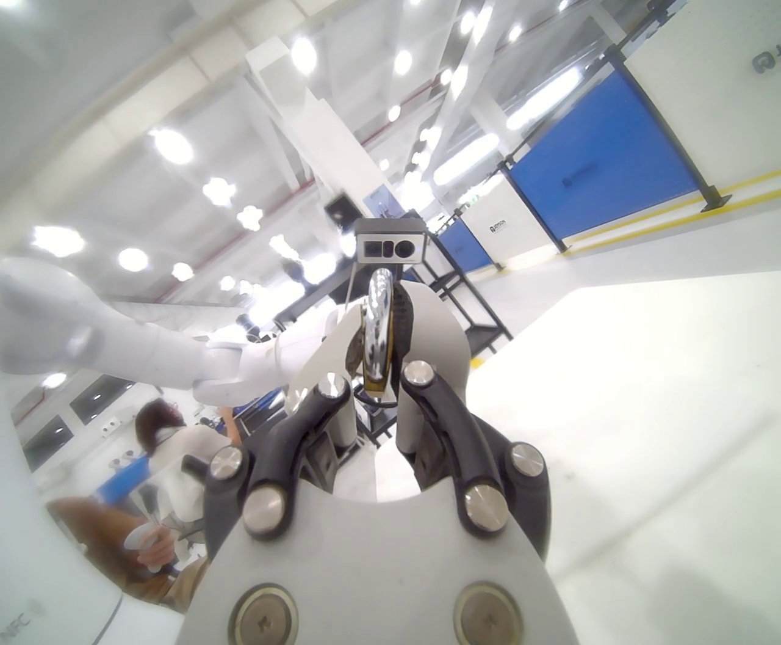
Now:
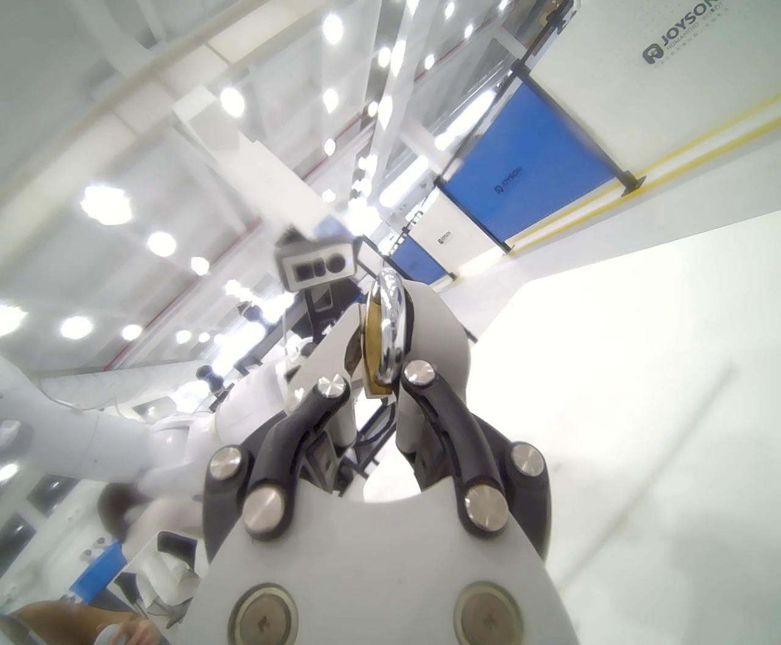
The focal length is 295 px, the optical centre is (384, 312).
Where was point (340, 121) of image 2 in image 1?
[409, 86]
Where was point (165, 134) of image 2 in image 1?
[235, 82]
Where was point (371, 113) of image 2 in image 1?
[443, 82]
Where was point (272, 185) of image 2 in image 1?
[330, 147]
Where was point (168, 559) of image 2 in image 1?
[188, 480]
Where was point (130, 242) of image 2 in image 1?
[191, 185]
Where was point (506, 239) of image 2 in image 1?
[564, 238]
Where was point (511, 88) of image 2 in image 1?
[599, 74]
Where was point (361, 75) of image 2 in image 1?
[439, 40]
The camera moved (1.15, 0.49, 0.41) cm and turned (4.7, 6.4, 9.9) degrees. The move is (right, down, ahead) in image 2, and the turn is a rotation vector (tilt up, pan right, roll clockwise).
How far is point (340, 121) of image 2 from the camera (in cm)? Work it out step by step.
Same point in image 1: (409, 86)
Lens distortion: too large to triangulate
Depth by eye: about 470.1 cm
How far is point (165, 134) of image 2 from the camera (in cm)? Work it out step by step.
Same point in image 1: (235, 82)
Lens distortion: too large to triangulate
Depth by eye: about 316.7 cm
